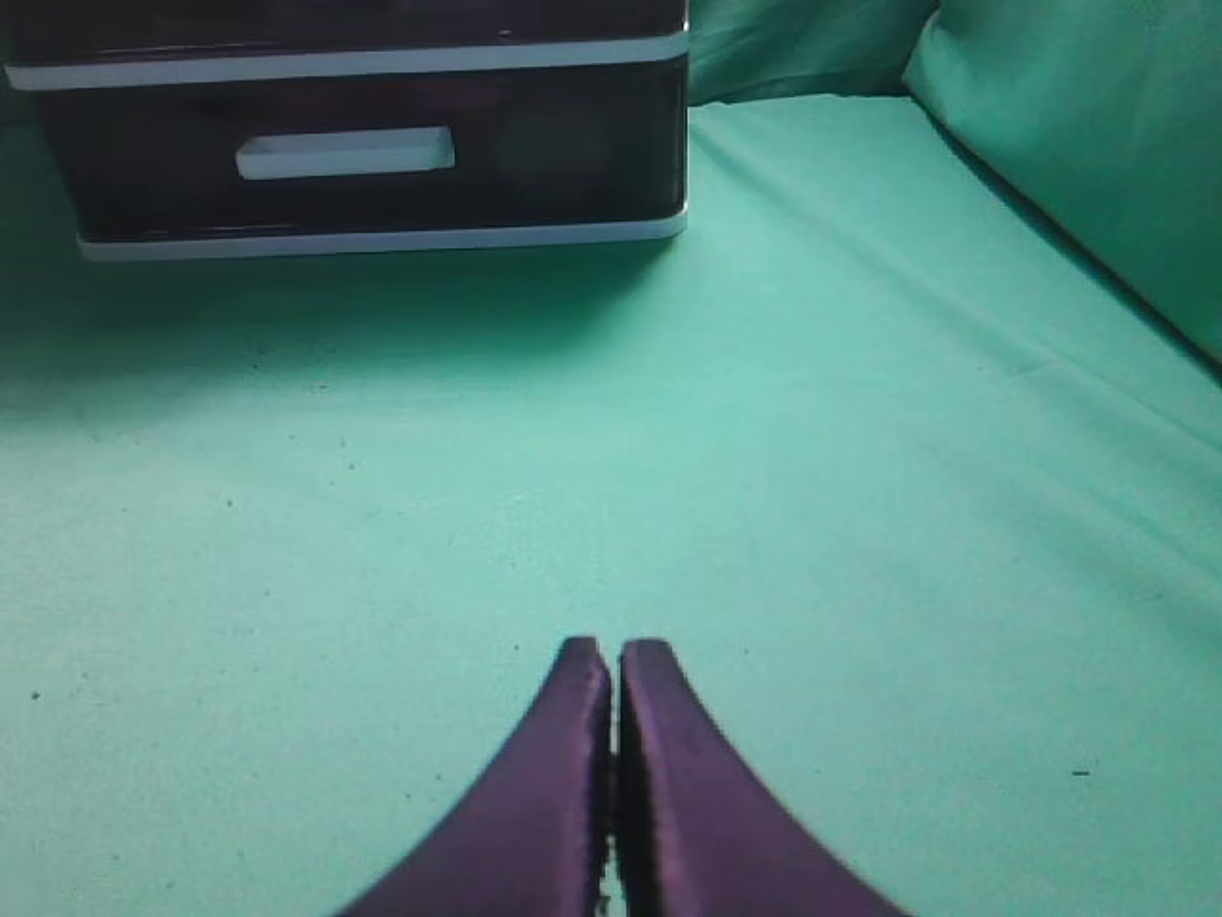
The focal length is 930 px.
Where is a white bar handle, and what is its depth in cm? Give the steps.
Location: (409, 148)
Opposite edges: (237, 159), (452, 147)
Apparent size = √((452 - 237)² + (159 - 147)²) = 215 px
Real size ≈ 10.0 cm
Distance from the camera = focal length · real size / apparent size = 930 · 10.0 / 215 = 43.3 cm
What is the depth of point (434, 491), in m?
0.340
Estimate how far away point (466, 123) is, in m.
0.459
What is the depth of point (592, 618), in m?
0.288
